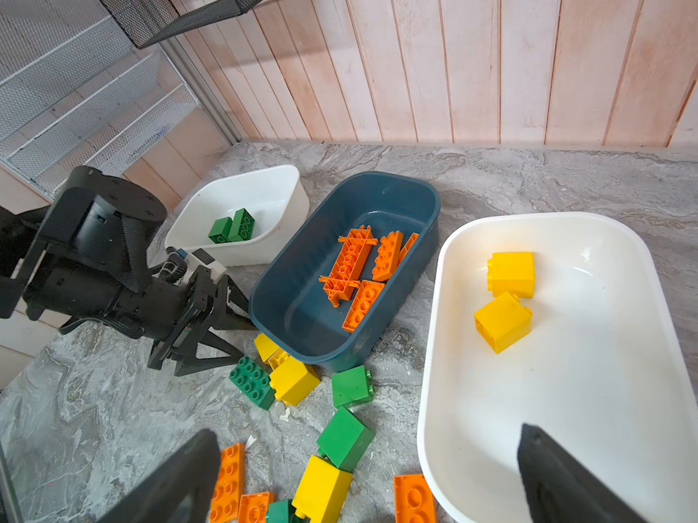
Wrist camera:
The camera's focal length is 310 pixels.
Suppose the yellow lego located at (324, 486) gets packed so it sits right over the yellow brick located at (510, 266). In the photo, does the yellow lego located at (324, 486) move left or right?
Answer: right
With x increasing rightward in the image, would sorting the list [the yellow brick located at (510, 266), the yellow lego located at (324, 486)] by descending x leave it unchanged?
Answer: yes
